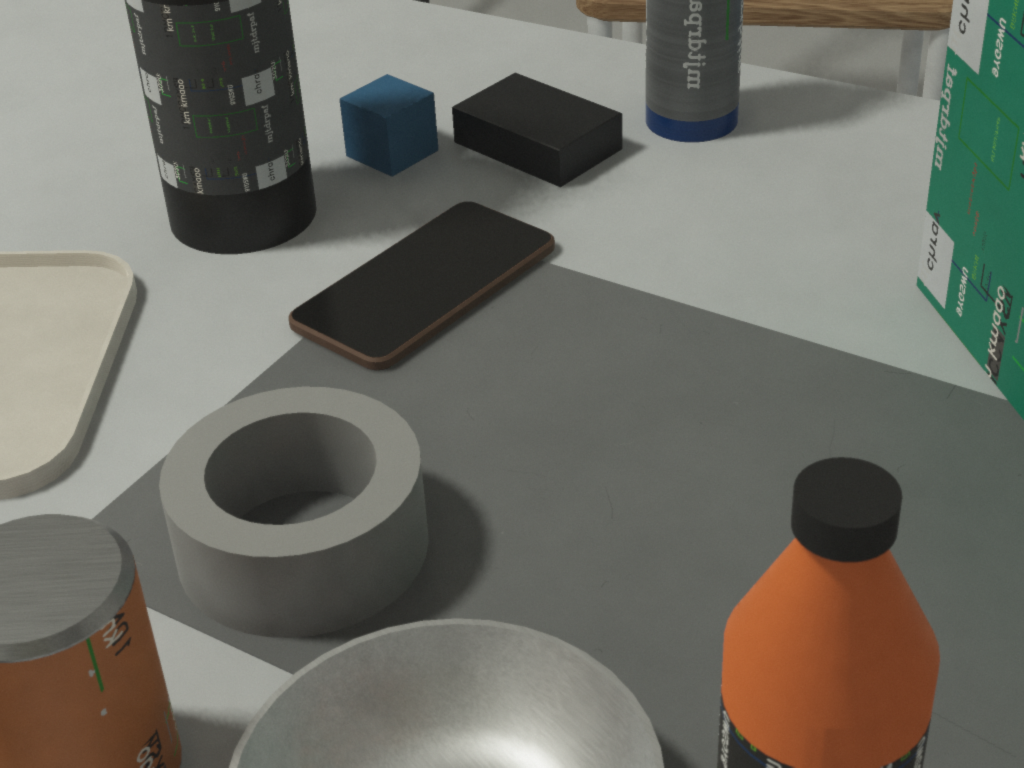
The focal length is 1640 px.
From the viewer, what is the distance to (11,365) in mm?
869

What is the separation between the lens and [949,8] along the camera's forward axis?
1772 millimetres

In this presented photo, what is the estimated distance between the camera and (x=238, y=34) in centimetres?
87.3

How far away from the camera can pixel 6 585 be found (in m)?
0.582

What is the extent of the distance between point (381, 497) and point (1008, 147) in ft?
1.097

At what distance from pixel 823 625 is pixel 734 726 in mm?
54

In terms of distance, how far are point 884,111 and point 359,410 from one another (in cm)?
47.0

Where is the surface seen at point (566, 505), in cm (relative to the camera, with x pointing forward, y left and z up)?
(76.6, -2.5, -5.7)

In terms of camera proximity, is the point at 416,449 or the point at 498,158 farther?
the point at 498,158

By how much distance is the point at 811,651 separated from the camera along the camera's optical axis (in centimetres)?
46.9

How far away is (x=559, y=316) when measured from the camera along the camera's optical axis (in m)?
0.886

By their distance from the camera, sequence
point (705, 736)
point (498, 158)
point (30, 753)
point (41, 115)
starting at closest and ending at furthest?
point (30, 753), point (705, 736), point (498, 158), point (41, 115)

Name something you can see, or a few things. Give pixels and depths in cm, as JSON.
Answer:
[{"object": "bottle", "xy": [831, 638], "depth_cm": 46.6}]

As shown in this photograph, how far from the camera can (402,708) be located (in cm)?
65.1

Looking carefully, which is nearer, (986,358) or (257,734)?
(257,734)

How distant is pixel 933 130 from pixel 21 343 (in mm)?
566

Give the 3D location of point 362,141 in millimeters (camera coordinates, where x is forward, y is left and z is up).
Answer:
(1016, 93, 150)

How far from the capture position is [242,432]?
0.747 m
